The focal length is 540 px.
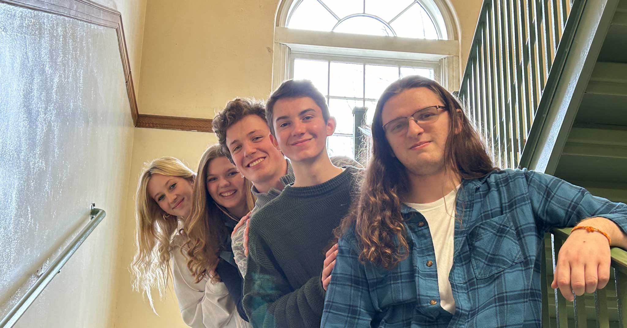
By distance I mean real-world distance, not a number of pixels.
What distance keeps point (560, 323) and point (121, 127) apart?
10.5ft

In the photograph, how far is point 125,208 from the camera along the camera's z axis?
14.1ft

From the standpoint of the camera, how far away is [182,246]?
7.69ft

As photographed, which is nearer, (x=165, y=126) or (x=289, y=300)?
(x=289, y=300)

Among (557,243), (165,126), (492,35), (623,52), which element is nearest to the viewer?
(557,243)

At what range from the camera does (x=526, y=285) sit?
1301 mm

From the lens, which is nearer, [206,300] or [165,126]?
[206,300]

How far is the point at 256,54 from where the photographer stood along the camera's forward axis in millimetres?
4859

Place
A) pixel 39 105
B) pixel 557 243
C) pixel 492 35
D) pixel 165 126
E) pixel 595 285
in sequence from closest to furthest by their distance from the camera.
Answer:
1. pixel 595 285
2. pixel 557 243
3. pixel 39 105
4. pixel 492 35
5. pixel 165 126

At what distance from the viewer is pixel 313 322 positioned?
1.56m

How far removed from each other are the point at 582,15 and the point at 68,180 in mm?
2218

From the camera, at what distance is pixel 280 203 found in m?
1.73

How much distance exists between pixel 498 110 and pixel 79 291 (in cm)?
236

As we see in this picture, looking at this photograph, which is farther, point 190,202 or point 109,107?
point 109,107

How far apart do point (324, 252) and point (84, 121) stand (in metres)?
1.49

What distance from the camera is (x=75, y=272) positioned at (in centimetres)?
264

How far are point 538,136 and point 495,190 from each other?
3.64ft

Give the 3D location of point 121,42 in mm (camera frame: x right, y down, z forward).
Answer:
(-1212, -768, 3414)

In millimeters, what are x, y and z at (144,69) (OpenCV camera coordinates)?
(-1453, -814, 4672)

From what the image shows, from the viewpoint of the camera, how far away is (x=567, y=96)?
2.19m

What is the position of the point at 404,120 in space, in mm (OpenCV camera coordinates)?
(253, -122, 1503)

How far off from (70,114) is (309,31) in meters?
3.13

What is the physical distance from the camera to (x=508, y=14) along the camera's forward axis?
2.82 meters
